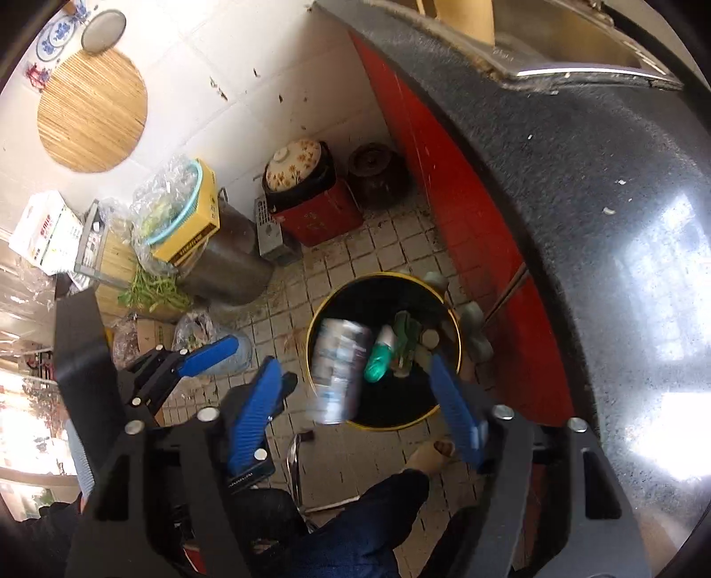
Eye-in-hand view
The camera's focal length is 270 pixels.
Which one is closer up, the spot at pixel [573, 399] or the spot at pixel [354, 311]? Of the spot at pixel [573, 399] and the spot at pixel [354, 311], the shallower in depth is the spot at pixel [573, 399].
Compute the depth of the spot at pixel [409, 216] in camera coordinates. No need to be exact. The camera depth at the spot at pixel [409, 216] is 99 centimetres.
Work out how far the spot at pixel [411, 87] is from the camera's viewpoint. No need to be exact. The distance from the camera to the spot at pixel [411, 87] comes out to 19 centimetres.
